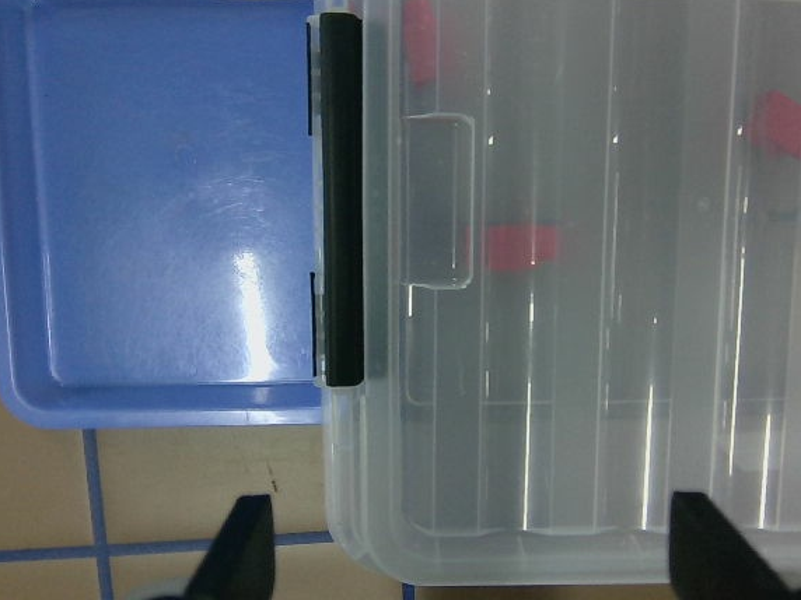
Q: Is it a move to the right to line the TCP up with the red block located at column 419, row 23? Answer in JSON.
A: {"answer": false}
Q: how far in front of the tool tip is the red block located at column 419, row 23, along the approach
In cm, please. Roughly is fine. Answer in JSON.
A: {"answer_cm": 17}
